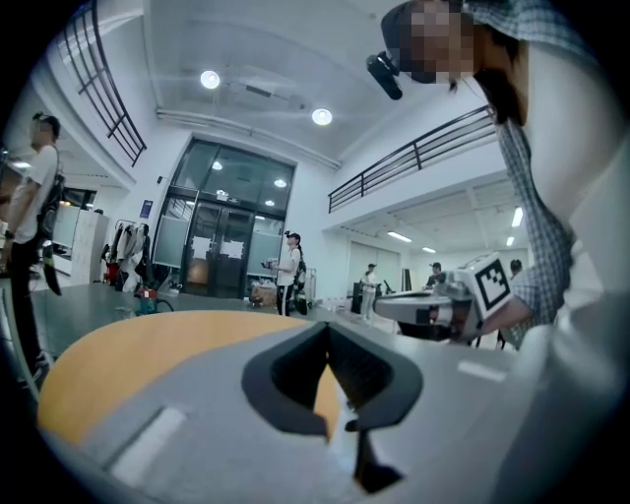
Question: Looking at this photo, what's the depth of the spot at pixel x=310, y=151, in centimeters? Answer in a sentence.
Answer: The camera is separated from the spot at pixel x=310, y=151 by 346.8 centimeters.

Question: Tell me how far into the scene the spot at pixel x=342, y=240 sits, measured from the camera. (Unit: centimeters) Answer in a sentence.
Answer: Seen from the camera, the spot at pixel x=342, y=240 lies at a depth of 411.6 centimeters.

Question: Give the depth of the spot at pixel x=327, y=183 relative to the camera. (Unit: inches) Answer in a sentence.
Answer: Looking through the camera, the spot at pixel x=327, y=183 is about 156.9 inches away.

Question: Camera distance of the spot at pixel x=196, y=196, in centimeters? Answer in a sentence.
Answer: The distance between the lens and the spot at pixel x=196, y=196 is 265.7 centimeters.

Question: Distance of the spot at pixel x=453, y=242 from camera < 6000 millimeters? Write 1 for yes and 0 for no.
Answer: 1

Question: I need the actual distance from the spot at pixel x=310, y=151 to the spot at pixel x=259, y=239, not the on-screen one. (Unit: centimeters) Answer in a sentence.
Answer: The estimated distance from the spot at pixel x=259, y=239 to the spot at pixel x=310, y=151 is 264.1 centimeters.

